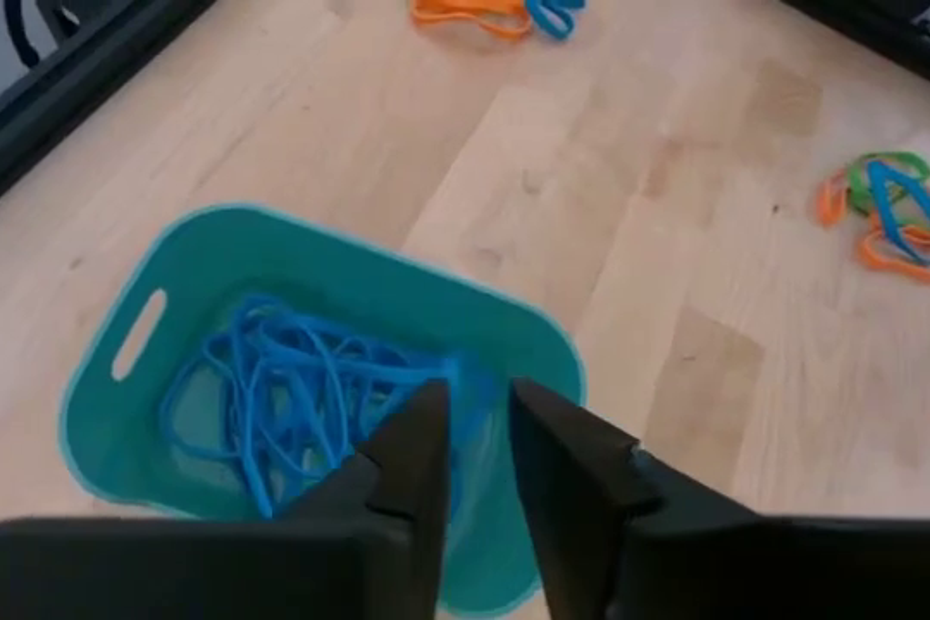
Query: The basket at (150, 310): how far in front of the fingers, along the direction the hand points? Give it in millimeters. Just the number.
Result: 91
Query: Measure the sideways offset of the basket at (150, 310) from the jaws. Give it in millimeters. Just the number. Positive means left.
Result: 110
